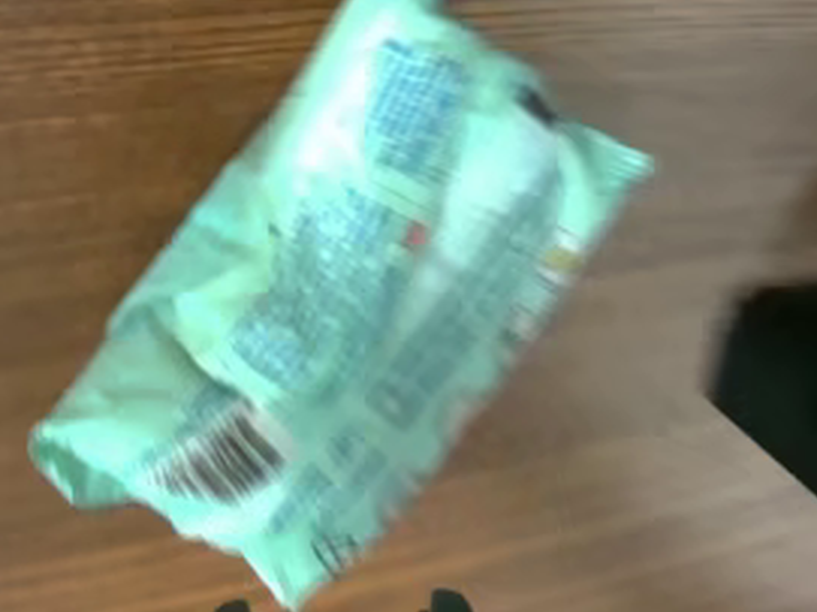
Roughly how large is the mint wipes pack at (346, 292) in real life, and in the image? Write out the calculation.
Actual size ≈ 10.5 cm
Opposite edges: (176, 528), (514, 62)
Apparent size = √((514 - 176)² + (528 - 62)²) = 576 px
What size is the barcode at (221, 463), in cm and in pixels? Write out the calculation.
Actual size ≈ 2.1 cm
Opposite edges: (178, 493), (276, 428)
Apparent size = √((276 - 178)² + (493 - 428)²) = 118 px
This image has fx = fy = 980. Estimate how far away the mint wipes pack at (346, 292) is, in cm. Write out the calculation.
Depth = focal length · actual size / apparent size = 980 · 10.5 / 576 = 17.9 cm
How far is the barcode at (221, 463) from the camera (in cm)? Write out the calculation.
Depth = focal length · actual size / apparent size = 980 · 2.1 / 118 = 17.4 cm
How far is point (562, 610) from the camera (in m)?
0.271
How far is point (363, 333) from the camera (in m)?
0.181
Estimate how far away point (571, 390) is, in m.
0.246
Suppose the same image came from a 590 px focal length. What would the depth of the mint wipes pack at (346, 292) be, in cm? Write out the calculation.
Depth = focal length · actual size / apparent size = 590 · 10.5 / 576 = 10.8 cm
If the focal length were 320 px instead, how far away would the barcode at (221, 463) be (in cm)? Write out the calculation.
Depth = focal length · actual size / apparent size = 320 · 2.1 / 118 = 5.7 cm
